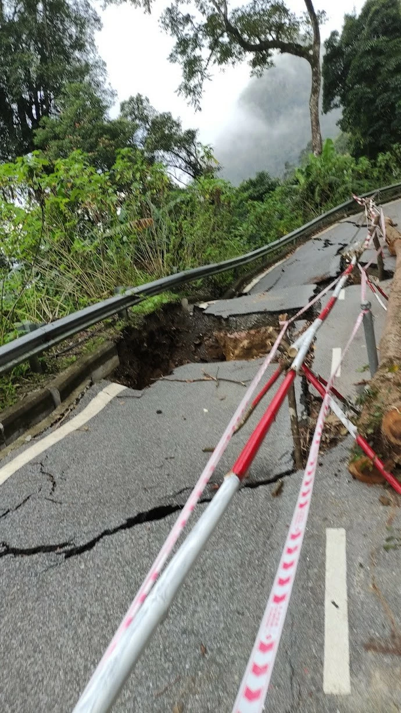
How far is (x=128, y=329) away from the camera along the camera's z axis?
5992mm

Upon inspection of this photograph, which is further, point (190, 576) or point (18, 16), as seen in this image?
point (18, 16)

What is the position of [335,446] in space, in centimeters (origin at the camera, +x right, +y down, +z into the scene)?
(92, 61, 312)

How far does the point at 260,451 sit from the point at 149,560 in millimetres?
1180

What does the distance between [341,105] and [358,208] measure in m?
17.3

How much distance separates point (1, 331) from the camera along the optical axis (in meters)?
4.88

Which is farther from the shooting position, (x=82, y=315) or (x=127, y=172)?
(x=127, y=172)

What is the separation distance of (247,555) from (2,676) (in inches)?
46.5

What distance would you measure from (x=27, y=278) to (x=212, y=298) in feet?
13.1

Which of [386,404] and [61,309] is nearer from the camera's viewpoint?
[386,404]

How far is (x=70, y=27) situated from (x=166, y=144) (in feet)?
31.7

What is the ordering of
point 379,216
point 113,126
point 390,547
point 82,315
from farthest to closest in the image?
point 113,126 → point 379,216 → point 82,315 → point 390,547

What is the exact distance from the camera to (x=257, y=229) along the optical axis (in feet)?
50.1

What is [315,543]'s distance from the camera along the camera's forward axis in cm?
229

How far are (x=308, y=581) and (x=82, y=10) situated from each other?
3551cm

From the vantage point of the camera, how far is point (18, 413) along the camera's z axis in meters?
3.91

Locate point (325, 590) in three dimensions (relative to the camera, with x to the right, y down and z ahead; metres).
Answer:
(0.55, 1.03, 2.00)

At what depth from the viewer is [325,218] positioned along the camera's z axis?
14.9 m

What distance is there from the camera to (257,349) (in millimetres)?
6004

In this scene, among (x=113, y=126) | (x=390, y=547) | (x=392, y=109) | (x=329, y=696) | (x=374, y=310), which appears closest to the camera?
(x=329, y=696)

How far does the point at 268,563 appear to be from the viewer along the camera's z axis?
2.27 m

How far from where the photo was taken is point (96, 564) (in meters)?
2.37

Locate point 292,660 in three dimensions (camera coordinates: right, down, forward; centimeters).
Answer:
(35, 115, 173)
